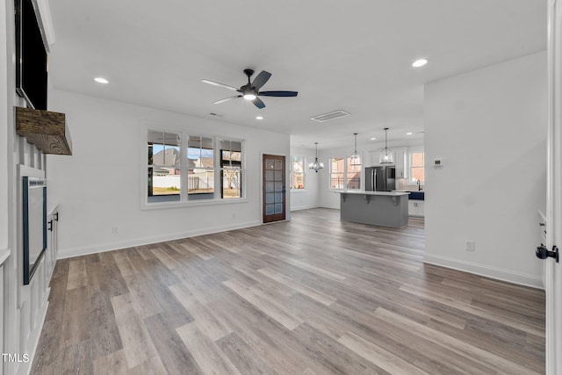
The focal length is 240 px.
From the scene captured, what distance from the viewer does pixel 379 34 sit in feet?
8.00

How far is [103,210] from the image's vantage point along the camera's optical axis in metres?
4.27

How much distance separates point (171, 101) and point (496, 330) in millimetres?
5254

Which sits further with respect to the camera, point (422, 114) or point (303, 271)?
point (422, 114)

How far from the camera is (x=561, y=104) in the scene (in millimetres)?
925

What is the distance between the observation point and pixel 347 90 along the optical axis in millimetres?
3916

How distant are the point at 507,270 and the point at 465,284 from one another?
1.99ft

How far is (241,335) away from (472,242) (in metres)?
3.17

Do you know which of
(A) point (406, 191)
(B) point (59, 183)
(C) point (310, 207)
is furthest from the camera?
(C) point (310, 207)

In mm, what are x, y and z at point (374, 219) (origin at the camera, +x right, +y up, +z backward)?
(2599, -903, -6695)

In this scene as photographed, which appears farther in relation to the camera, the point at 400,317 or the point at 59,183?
the point at 59,183

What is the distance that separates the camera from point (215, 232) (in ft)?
18.9

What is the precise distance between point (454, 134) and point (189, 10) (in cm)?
351

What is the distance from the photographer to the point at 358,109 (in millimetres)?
4953

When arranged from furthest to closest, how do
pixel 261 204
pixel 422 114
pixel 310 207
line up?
pixel 310 207, pixel 261 204, pixel 422 114

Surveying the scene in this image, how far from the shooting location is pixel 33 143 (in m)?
1.73

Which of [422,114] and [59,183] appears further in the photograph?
[422,114]

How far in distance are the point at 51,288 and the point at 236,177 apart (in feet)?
13.7

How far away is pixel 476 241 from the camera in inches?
125

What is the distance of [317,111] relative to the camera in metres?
5.14

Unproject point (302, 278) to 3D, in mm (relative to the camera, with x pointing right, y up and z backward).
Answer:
(272, -1153, -3041)

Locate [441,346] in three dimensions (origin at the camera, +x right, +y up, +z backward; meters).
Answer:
(1.20, -1.19, -1.80)

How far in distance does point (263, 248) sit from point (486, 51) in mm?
4113
